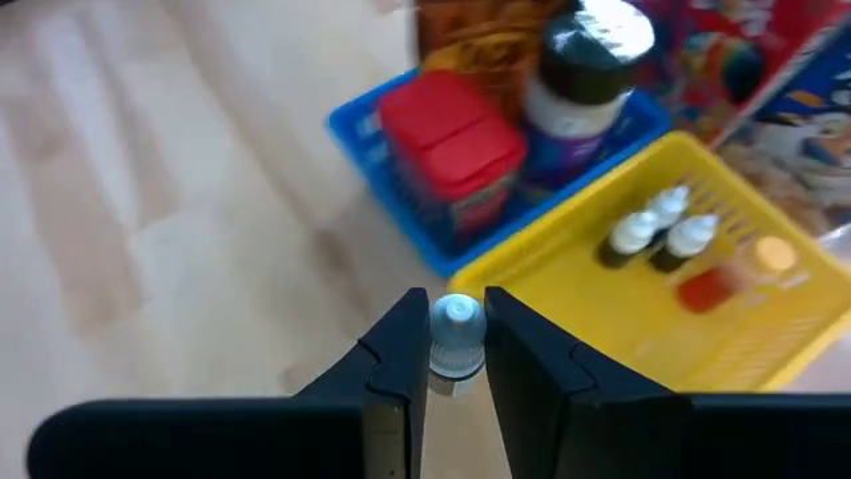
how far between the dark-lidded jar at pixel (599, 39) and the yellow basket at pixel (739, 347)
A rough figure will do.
I get 7 inches.
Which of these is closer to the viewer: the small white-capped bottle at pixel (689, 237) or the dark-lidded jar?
The dark-lidded jar sits closer.
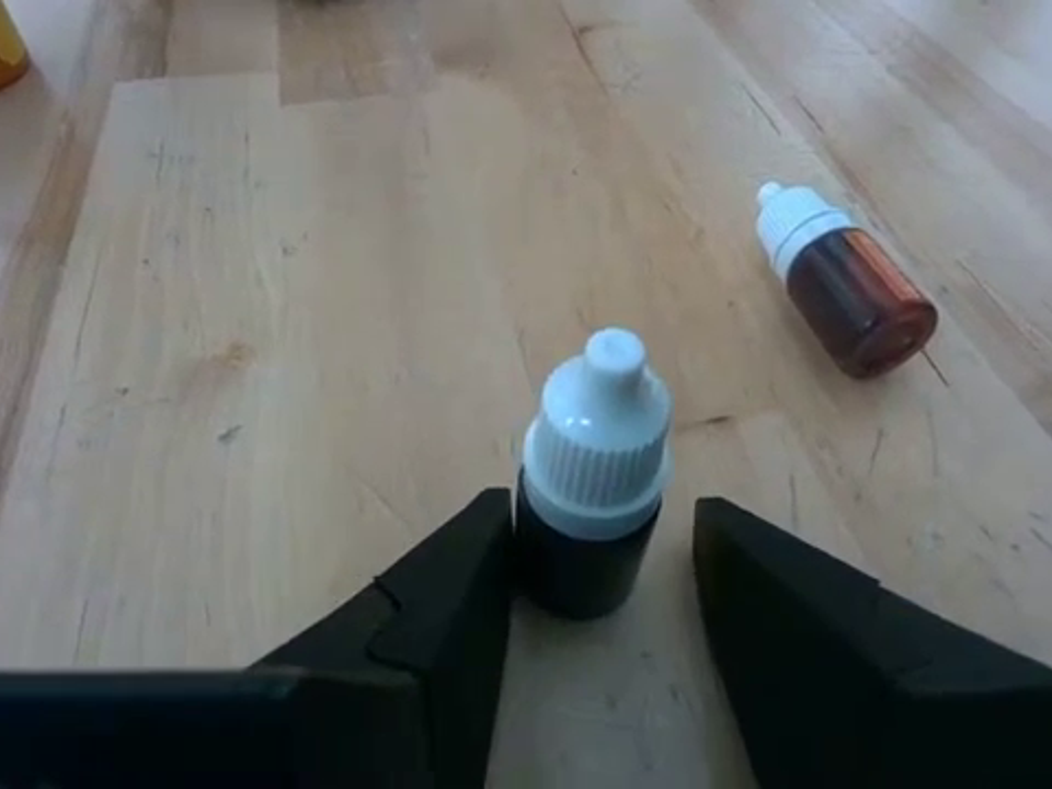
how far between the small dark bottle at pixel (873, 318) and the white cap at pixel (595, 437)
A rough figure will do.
I get 3 inches.
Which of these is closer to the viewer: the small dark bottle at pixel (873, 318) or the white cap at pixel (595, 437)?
The white cap sits closer.
